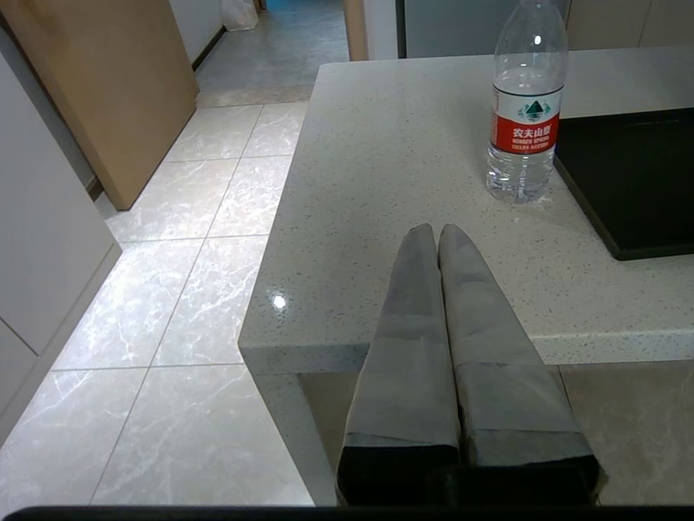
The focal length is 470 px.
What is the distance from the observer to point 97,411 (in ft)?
4.782

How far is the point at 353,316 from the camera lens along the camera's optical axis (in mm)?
396

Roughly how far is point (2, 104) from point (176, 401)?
101.2 cm

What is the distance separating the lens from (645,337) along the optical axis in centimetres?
35.1

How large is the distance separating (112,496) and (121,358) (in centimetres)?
47.4

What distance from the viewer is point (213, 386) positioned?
146.7 cm

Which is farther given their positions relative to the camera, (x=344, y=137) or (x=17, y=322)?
(x=17, y=322)

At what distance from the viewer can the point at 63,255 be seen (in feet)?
5.592

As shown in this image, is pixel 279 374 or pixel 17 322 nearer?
pixel 279 374

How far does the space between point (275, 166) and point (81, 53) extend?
0.920 m

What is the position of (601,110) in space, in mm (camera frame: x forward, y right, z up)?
(628, 360, 212)

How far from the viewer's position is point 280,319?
404 mm

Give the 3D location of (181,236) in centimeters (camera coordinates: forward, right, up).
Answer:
(208.5, -70.0, 10.1)

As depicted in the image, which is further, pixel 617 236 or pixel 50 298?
pixel 50 298

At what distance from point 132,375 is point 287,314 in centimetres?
132.8

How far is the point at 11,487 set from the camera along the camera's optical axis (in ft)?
4.326

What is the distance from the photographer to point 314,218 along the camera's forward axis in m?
0.504

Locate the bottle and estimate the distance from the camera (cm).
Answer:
(525, 123), 42.0 cm
